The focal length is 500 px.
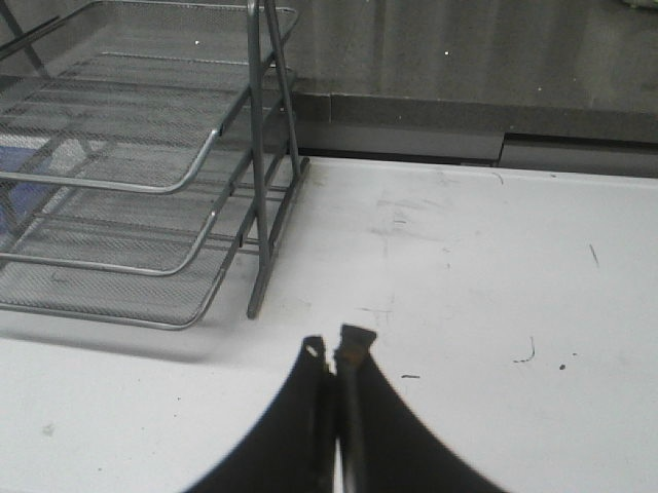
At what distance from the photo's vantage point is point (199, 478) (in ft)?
1.191

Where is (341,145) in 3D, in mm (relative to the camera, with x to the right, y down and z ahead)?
(22, -119, 676)

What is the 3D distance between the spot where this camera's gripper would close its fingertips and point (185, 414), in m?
0.325

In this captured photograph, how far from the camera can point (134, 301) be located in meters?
0.490

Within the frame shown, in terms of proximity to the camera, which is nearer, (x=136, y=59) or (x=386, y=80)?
(x=136, y=59)

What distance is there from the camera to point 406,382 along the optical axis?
42.1cm

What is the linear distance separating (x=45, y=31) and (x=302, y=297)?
15.52 inches

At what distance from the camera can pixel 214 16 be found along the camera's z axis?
0.618 m

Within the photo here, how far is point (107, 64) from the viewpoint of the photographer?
0.543 m

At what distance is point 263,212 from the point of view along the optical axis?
1.567 feet

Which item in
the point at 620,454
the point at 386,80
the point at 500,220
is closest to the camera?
the point at 620,454

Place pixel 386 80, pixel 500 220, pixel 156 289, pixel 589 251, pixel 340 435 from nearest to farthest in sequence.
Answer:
pixel 340 435
pixel 156 289
pixel 589 251
pixel 500 220
pixel 386 80

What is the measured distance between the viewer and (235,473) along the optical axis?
0.065m

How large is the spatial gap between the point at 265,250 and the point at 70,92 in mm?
241

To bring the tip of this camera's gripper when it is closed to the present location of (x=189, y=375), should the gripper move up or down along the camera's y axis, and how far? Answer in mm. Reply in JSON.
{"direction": "down", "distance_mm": 87}

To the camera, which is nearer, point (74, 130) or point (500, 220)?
point (74, 130)

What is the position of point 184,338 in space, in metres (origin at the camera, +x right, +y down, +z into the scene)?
(-0.127, 0.094, 0.458)

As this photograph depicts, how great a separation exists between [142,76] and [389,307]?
1.106 ft

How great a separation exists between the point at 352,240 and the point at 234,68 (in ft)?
0.714

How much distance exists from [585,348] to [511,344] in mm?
63

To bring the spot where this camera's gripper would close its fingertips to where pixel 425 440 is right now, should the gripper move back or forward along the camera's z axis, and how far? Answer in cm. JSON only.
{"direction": "back", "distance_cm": 4.4}

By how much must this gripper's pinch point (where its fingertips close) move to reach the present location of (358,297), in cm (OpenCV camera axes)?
(2.9, 3.0, 37.9)

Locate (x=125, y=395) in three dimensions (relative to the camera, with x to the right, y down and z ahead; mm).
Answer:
(-162, 131, 413)

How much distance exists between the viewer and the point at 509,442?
0.381 m

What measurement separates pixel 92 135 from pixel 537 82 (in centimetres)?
52.6

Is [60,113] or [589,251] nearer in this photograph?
[60,113]

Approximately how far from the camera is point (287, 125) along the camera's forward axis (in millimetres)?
578
